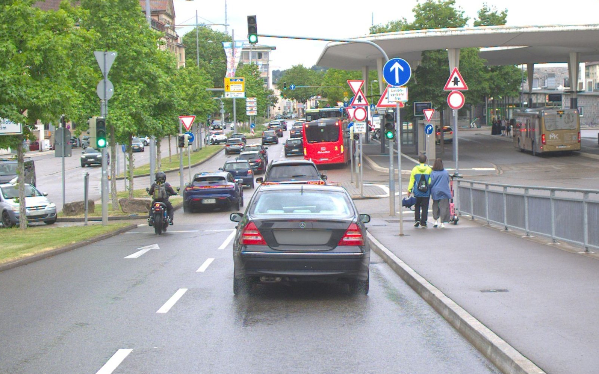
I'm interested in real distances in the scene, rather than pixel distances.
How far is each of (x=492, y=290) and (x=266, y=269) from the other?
270cm

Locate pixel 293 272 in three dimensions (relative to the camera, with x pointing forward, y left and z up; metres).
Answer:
(14.76, 0.06, -0.97)

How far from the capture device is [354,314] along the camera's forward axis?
45.8ft

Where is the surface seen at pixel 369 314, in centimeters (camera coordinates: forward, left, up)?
(1424, -77, -140)

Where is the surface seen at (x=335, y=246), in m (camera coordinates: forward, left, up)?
(14.65, -0.41, -0.67)

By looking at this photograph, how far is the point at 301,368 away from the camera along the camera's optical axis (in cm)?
1020

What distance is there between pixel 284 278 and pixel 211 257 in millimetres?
8632

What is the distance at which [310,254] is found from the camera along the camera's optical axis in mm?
14831

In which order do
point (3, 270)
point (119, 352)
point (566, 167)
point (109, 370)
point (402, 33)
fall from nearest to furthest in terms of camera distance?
point (109, 370)
point (119, 352)
point (3, 270)
point (566, 167)
point (402, 33)

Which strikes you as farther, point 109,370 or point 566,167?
point 566,167

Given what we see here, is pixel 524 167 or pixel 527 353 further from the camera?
pixel 524 167

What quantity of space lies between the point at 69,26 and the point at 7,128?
3836mm

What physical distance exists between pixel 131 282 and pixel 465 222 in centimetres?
1440

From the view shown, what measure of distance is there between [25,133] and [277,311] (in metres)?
17.4

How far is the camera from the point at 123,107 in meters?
44.1

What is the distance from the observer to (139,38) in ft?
145

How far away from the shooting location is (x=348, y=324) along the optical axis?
13.2 metres

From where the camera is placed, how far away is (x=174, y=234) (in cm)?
3218

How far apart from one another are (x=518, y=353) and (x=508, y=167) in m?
64.2

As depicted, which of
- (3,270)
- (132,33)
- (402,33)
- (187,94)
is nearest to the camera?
(3,270)

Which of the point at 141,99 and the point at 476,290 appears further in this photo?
the point at 141,99

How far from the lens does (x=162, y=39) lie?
149 ft

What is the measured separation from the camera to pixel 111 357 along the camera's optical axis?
1076 centimetres
